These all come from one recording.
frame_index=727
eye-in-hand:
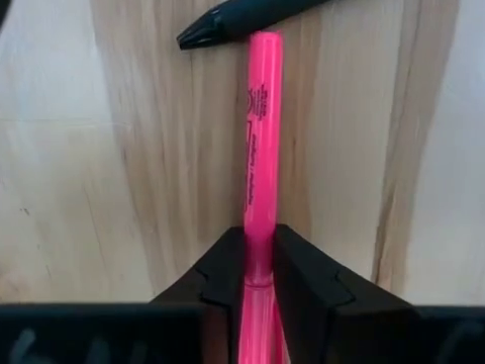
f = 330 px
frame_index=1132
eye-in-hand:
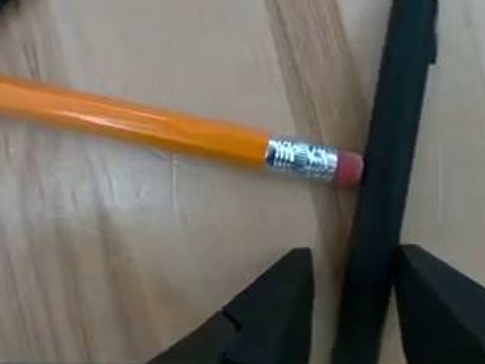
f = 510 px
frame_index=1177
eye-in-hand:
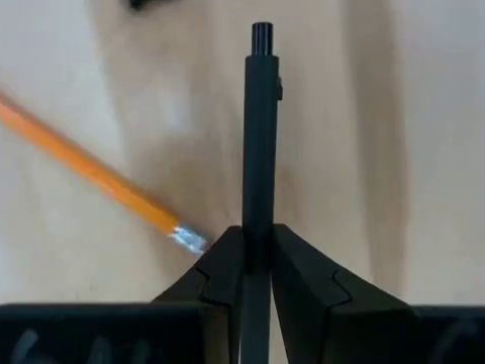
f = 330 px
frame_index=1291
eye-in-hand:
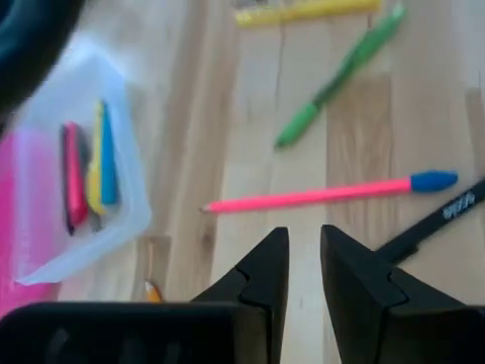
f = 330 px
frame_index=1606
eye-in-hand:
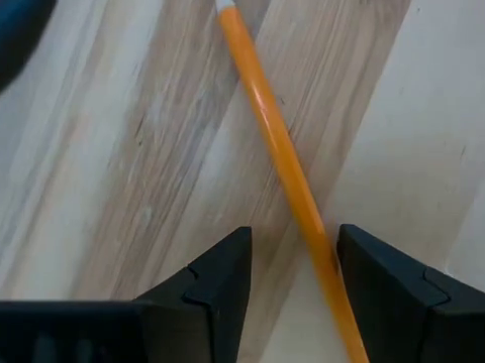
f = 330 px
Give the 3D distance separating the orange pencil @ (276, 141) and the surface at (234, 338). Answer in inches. 2.2
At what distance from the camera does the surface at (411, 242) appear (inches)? 4.0
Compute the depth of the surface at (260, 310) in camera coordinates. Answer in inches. 4.3
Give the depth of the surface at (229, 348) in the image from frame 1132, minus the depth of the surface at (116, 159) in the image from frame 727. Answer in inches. -1.4
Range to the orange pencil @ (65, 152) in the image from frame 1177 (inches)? 5.1
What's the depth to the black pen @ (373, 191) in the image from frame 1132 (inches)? 3.9
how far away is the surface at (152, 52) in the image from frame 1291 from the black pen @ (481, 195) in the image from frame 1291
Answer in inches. 14.1
